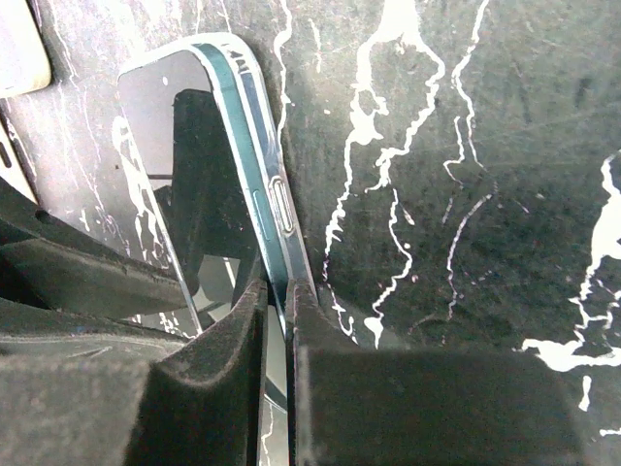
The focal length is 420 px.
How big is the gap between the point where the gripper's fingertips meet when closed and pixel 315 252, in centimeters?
1.8

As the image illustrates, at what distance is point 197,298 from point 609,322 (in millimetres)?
159

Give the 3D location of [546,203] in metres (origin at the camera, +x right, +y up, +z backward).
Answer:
(0.055, 0.007, -0.099)

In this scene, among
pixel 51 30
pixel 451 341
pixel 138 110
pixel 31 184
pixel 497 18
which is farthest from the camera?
pixel 31 184

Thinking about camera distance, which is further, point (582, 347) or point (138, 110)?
point (138, 110)

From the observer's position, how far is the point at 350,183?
13.1cm

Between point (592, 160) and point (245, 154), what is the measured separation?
95mm

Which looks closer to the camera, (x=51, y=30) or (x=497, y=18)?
(x=497, y=18)

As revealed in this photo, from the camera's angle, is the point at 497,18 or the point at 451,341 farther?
the point at 451,341

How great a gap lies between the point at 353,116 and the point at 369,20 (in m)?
0.03

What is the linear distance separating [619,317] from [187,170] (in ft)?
0.46

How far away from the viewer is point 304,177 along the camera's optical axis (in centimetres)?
14.1

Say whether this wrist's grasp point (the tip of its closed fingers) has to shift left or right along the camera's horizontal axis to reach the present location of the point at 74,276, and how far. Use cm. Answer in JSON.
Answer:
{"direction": "left", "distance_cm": 9.8}

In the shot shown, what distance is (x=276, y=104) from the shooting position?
136 mm

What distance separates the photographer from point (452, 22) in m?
0.10

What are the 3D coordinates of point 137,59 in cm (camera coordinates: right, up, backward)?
(-6.5, 6.5, -15.6)

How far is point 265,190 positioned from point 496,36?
0.08m

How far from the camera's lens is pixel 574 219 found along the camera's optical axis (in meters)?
0.10

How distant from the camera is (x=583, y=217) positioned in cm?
9.6

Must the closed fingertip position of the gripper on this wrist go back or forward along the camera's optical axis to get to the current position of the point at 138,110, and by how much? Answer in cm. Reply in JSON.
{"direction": "forward", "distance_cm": 1.9}

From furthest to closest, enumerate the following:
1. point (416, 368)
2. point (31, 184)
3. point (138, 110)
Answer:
point (31, 184) > point (138, 110) > point (416, 368)

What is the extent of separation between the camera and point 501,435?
3.0 cm

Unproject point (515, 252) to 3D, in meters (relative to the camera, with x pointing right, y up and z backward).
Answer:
(0.052, -0.005, -0.108)

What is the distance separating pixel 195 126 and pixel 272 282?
2.37 inches

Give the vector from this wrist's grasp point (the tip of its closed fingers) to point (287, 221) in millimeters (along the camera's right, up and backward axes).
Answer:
(3, 23, 1)

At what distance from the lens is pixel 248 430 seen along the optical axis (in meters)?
0.08

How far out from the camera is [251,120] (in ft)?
0.45
